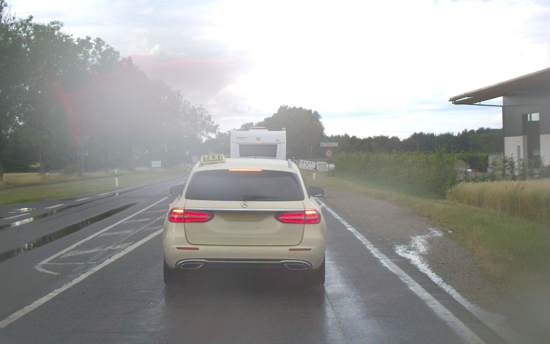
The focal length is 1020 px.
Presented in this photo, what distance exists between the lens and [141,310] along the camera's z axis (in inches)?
409

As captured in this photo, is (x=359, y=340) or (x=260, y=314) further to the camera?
(x=260, y=314)

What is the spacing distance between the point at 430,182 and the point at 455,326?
39392mm

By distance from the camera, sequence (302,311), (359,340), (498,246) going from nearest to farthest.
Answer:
(359,340) → (302,311) → (498,246)

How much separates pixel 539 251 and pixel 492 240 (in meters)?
2.41

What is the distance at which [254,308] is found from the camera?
1028 centimetres

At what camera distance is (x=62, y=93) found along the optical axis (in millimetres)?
69876

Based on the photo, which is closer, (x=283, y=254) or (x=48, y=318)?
(x=48, y=318)

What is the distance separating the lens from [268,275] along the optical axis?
10681 mm

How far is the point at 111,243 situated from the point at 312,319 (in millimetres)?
8486

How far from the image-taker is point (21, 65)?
2284 inches

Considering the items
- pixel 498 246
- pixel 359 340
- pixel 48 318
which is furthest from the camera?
pixel 498 246

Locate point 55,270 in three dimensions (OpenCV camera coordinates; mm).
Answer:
(-2903, 1294, 13507)

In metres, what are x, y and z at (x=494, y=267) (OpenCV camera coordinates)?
(2.87, 1.24, 13.37)

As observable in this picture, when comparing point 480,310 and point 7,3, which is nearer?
point 480,310

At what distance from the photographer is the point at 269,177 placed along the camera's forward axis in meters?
10.7

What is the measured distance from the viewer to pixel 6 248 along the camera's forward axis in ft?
56.8

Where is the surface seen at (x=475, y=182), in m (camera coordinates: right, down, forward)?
(7.39, 0.38, 37.66)

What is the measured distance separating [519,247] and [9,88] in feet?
148

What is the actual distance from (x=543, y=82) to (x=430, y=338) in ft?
221

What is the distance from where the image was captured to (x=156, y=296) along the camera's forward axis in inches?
418

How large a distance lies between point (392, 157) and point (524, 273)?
177 ft

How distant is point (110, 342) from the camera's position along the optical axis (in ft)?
27.4
